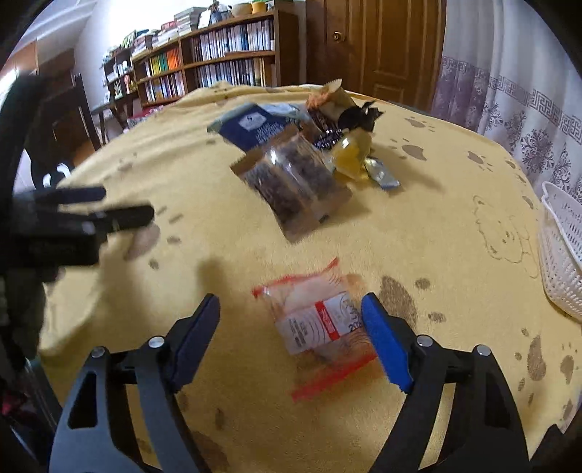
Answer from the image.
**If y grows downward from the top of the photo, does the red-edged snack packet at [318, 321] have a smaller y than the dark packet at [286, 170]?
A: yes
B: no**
B

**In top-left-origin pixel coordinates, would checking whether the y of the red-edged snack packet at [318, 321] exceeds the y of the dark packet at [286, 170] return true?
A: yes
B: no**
A

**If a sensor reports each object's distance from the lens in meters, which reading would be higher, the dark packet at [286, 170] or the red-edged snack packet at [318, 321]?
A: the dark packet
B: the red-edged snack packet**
A

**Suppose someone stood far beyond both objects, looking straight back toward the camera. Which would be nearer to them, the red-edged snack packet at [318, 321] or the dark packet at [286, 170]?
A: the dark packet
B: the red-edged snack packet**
A

